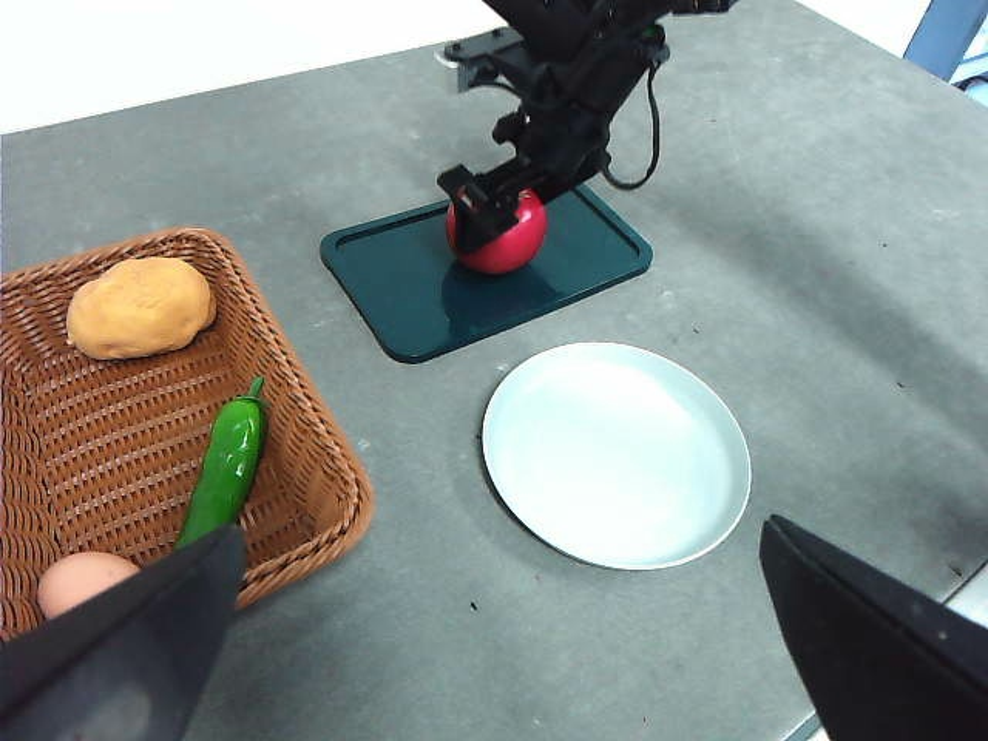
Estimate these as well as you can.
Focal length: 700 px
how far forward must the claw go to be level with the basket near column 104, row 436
About 31.5 centimetres along the axis.
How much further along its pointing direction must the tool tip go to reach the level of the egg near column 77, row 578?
The egg near column 77, row 578 is 19.6 centimetres ahead.
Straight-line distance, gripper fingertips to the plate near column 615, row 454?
Close to 38.1 centimetres.
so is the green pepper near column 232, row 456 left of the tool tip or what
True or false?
true
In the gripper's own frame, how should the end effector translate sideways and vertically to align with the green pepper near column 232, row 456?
Aligning the claw with the green pepper near column 232, row 456 in the gripper frame takes 16.6 centimetres to the left and 12.6 centimetres down.
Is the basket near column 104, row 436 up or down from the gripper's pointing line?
To aim directly at the basket near column 104, row 436, the end effector must shift, in its own frame, down.
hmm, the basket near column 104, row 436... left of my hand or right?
Left, that's it.
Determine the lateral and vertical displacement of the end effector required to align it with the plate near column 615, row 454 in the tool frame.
To center the plate near column 615, row 454 on the tool axis, the gripper moves 7.7 centimetres to the right and 15.8 centimetres down.
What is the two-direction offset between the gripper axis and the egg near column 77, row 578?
To line the gripper up with the egg near column 77, row 578 in its own frame, it should move 22.0 centimetres to the left and 15.5 centimetres down.
